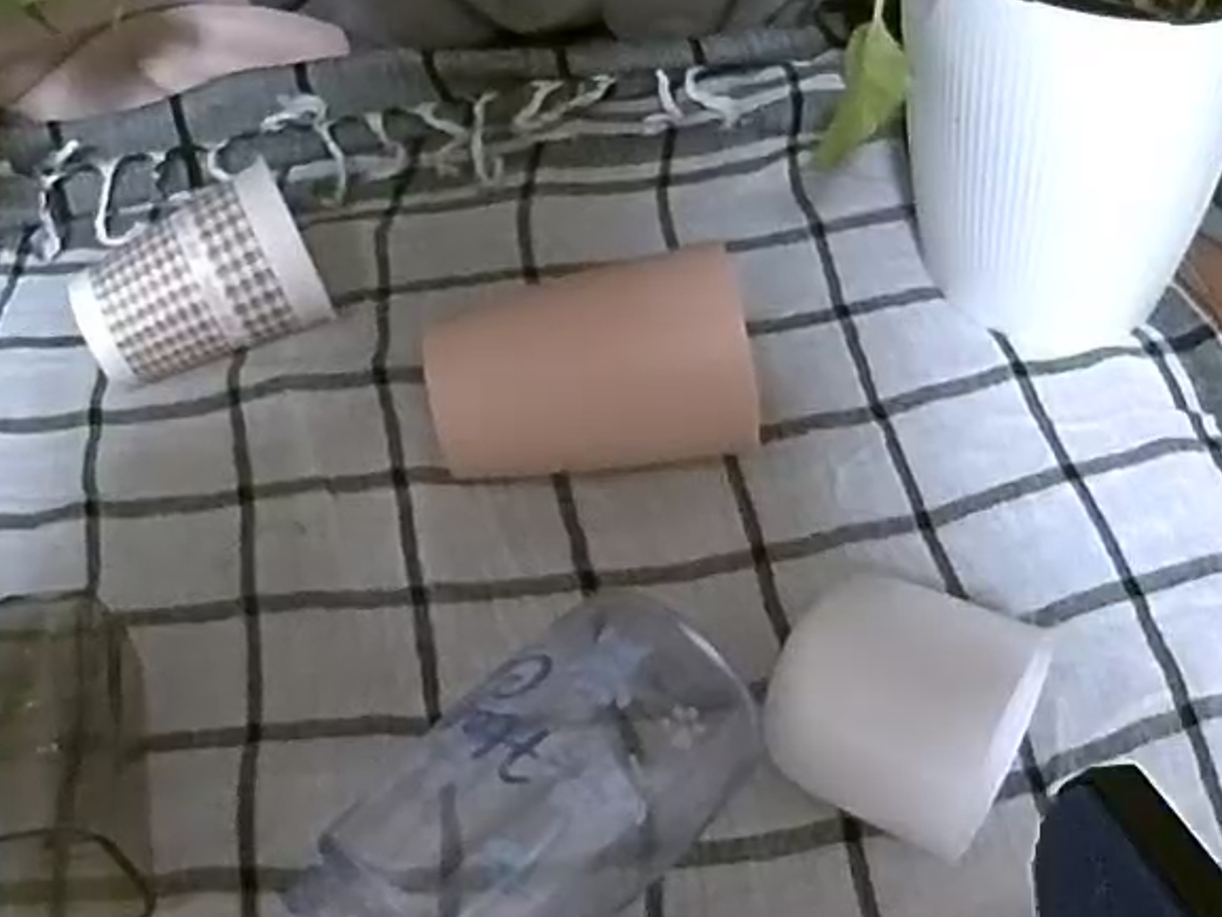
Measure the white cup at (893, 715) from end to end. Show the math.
Actual span ≈ 6.4 cm
Opposite edges: (849, 813), (949, 595)
Span in the image = √((949 − 849)² + (813 − 595)²) = 240 px
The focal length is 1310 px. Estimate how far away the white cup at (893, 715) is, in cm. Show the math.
Depth = focal length × actual span ÷ span in the image = 1310 × 6.4 ÷ 240 = 34.9 cm
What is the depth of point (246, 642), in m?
0.43
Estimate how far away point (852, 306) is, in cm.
51.0
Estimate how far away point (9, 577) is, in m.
0.46
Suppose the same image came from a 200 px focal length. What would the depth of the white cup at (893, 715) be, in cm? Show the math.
Depth = focal length × actual span ÷ span in the image = 200 × 6.4 ÷ 240 = 5.3 cm
